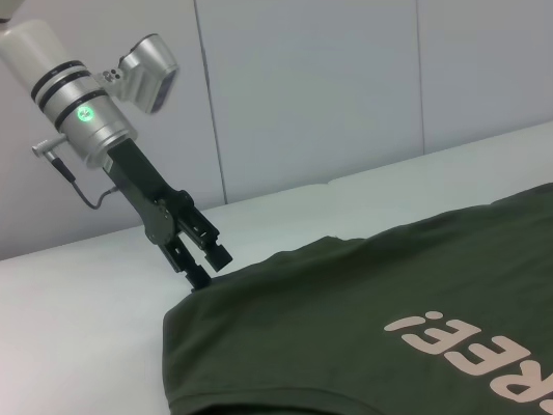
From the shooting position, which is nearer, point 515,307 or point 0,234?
point 515,307

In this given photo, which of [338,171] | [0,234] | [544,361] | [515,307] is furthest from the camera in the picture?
[338,171]

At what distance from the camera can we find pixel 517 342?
0.440m

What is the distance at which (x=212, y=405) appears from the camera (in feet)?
1.318

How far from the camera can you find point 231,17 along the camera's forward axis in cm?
93.2

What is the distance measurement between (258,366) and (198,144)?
54.9 cm

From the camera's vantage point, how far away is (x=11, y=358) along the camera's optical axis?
1.762 feet

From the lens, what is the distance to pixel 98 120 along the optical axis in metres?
0.555

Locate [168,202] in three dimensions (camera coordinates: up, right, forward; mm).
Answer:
(4, -94, 552)

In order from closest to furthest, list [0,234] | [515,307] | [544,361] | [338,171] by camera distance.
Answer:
1. [544,361]
2. [515,307]
3. [0,234]
4. [338,171]

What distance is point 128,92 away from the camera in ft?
2.016

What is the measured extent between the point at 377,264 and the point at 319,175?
1.472 ft

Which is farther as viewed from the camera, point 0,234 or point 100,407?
point 0,234

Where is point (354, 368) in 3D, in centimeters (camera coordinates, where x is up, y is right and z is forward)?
(-11.1, 5.4, 43.2)

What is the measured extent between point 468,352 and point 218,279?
10.54 inches

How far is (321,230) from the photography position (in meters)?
0.761

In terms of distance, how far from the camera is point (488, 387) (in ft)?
1.281

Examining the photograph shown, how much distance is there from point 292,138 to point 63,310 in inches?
19.69

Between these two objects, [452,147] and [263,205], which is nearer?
[263,205]

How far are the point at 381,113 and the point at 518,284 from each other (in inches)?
23.21

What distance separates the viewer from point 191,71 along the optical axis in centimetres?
92.1

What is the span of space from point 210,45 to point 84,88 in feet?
1.303

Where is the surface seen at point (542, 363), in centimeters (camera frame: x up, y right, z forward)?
(-10.2, 17.3, 41.0)
